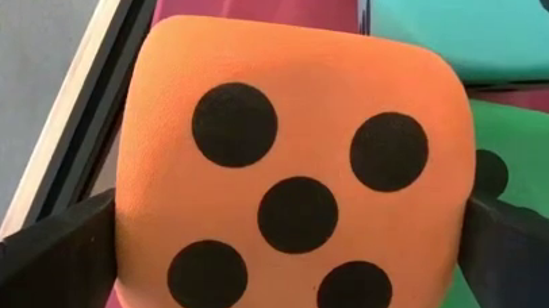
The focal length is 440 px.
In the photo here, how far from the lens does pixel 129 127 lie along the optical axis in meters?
0.09

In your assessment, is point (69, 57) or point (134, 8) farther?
point (69, 57)

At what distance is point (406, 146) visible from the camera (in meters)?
0.10

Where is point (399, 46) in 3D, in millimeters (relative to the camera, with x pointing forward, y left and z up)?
(99, -28, 24)

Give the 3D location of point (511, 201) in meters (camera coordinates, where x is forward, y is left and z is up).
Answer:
(0.139, -0.073, -0.015)

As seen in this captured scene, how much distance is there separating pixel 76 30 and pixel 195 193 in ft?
3.81

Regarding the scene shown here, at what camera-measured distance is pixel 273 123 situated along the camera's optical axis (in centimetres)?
9.3

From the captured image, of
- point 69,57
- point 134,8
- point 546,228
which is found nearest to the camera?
point 546,228

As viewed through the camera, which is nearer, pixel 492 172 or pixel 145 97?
pixel 145 97

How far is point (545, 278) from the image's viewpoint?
79mm

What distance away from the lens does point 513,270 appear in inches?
3.43

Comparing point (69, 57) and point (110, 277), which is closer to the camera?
point (110, 277)

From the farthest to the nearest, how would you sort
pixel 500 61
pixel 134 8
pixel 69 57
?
pixel 69 57 → pixel 134 8 → pixel 500 61

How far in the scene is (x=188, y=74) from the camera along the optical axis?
0.297 feet

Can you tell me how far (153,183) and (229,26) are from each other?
37 millimetres

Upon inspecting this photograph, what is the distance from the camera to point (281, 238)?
0.10 metres

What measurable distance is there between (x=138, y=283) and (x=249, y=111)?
0.04m

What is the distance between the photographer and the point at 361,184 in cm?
9.7

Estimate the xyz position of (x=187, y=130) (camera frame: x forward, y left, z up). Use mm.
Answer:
(91, 18, 5)

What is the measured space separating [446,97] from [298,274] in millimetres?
51

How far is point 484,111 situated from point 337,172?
0.07 m

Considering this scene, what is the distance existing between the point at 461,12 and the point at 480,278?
0.08 meters

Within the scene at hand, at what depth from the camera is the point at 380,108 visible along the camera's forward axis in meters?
0.10
